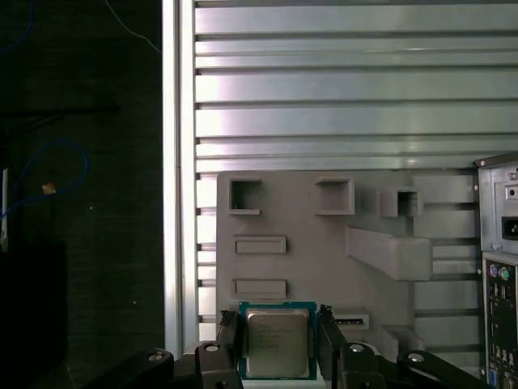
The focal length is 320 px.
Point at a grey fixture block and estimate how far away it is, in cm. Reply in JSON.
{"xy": [403, 258], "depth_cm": 21.3}
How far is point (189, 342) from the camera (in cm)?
35.8
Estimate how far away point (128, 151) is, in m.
1.23
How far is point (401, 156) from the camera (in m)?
0.36
